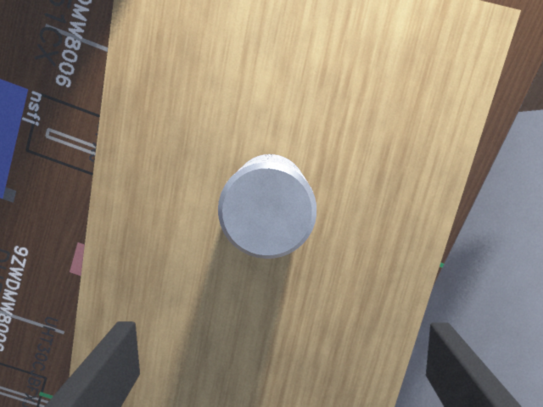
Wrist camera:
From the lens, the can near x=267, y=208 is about 26.1 cm away.
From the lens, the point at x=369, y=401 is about 41.6 cm away.
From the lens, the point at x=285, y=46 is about 34.3 cm away.
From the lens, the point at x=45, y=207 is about 37.9 cm away.
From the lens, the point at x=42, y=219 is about 38.1 cm away.
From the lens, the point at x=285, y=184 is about 25.8 cm away.
